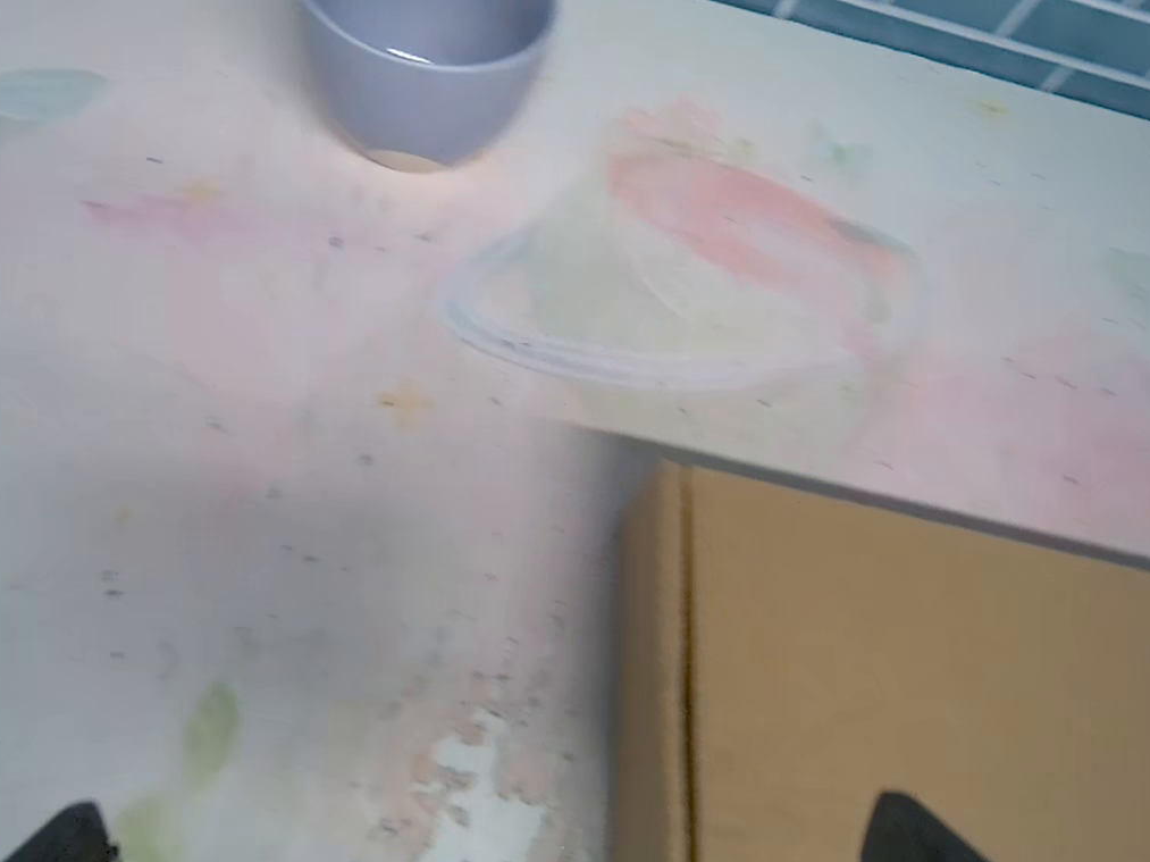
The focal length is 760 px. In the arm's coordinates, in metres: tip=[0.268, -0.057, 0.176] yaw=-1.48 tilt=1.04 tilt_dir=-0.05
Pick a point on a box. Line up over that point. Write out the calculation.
Box: at (1141, 731)
Going straight down, the gripper lands at: (358, 852)
Offset right in the picture ≈ 0.245 m
Offset up in the picture ≈ 0.030 m
Picture right, in the arm's axes = (cos(yaw), sin(yaw)) = (cos(-1.48), sin(-1.48)) = (0.091, -0.996)
Picture up, in the arm's axes = (-sin(yaw), cos(yaw)) = (0.996, 0.091)
Move = offset right × picture right + offset up × picture up = 0.245 × (0.091, -0.996) + 0.030 × (0.996, 0.091) = (0.052, -0.241) m
Target = tip + move = (0.268, -0.057) + (0.052, -0.241) = (0.320, -0.298) m
Distance to move = √(0.052² + (-0.241)²) = 0.247 m
Lined up already (within 0.02 m)? 0.247 ≥ 0.02, so no
